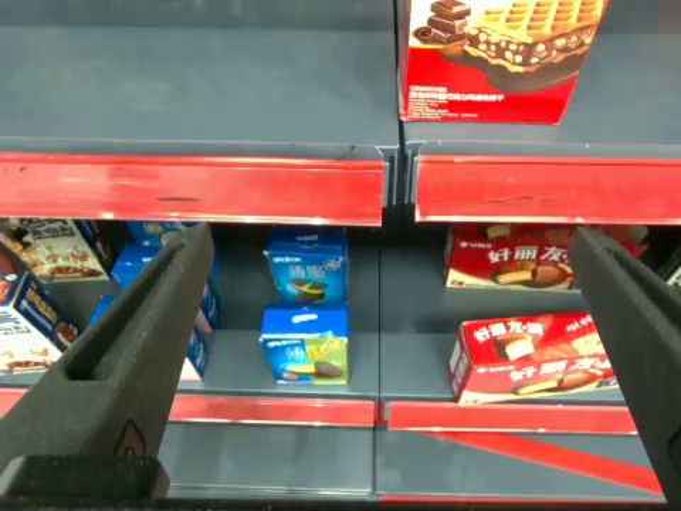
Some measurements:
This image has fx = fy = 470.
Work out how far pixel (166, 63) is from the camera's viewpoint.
0.349 metres
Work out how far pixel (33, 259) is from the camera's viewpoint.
0.650 metres
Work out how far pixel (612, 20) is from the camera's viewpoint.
0.342 metres
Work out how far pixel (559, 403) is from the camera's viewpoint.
0.552 metres
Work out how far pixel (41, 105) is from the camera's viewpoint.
0.318 metres
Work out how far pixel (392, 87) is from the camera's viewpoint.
0.322 metres
